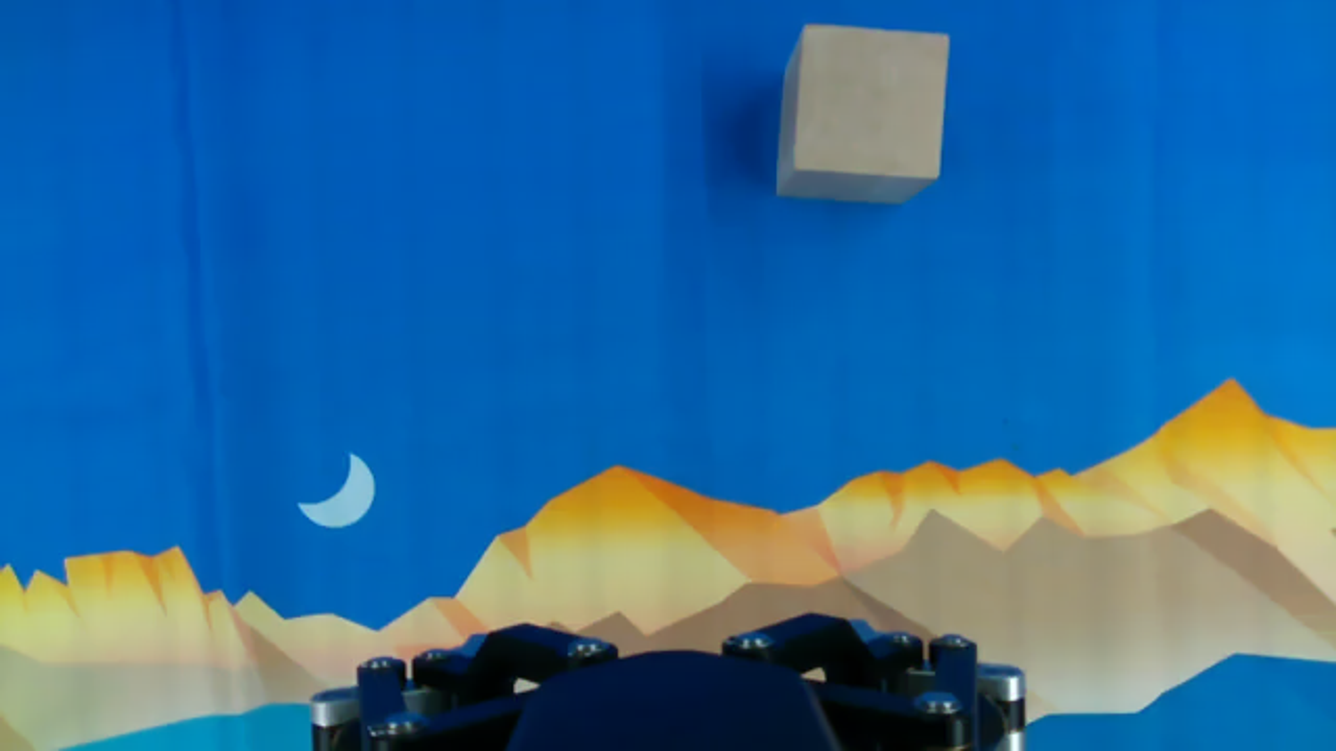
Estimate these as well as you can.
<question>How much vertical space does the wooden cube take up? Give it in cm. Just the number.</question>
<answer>6.0</answer>
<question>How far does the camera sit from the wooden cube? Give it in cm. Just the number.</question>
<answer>38.5</answer>
